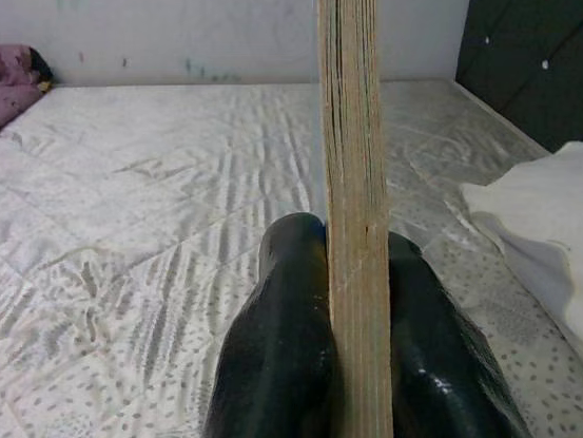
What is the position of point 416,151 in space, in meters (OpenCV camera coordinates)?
(0.282, -0.152, 0.955)

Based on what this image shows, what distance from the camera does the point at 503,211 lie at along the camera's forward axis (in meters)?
0.63

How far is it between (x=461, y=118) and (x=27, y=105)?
1.15 m

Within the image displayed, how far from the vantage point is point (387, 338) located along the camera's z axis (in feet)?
0.21

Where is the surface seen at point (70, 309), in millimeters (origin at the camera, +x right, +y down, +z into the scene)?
(-288, 118, 571)

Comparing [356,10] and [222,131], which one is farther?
[222,131]

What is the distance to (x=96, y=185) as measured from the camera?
0.83 m

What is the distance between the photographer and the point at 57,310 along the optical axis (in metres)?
0.57

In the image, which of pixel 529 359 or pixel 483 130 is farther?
pixel 483 130

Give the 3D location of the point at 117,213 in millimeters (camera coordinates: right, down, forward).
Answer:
(-299, -9, 752)

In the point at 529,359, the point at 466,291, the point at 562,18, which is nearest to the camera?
the point at 529,359

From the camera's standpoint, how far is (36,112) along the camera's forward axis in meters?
1.14

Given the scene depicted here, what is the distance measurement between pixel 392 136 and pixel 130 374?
772mm

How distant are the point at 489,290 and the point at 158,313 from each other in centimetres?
45.4

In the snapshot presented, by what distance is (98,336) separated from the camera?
0.53 m

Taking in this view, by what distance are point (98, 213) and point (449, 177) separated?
666mm

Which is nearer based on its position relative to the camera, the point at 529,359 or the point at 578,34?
the point at 529,359

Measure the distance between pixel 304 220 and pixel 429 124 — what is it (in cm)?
108.2

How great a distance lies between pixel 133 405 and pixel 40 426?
0.286 ft

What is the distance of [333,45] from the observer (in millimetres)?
77

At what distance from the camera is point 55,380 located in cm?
48.4

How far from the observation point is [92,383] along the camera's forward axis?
47.9 cm

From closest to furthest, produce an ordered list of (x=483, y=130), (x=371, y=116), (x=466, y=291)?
(x=371, y=116) < (x=466, y=291) < (x=483, y=130)
